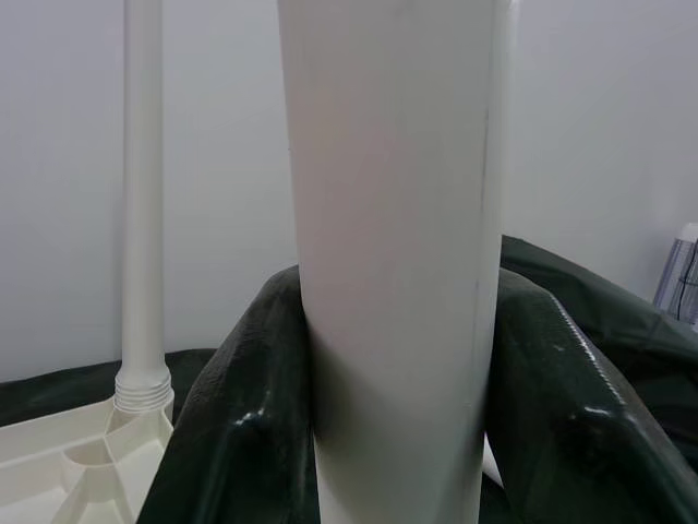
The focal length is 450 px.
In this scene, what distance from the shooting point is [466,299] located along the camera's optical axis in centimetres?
6.3

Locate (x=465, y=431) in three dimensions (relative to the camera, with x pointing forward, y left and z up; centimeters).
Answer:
(7.1, -1.8, -2.7)

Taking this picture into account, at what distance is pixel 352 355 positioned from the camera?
67 mm

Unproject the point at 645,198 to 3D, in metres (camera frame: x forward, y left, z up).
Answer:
(0.901, -0.594, 0.130)

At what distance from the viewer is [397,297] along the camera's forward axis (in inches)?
2.43

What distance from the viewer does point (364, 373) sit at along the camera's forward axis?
0.067 meters

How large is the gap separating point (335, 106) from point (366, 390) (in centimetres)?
4.2

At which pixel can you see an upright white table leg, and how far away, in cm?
(394,218), 6.0 cm

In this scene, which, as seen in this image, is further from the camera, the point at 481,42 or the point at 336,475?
the point at 336,475

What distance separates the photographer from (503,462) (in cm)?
6.6

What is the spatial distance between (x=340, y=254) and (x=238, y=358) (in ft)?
0.065

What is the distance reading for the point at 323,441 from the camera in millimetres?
77

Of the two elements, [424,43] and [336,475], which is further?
[336,475]

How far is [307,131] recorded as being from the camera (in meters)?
0.062

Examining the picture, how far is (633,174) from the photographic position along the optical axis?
87.4cm

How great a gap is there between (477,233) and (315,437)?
46mm
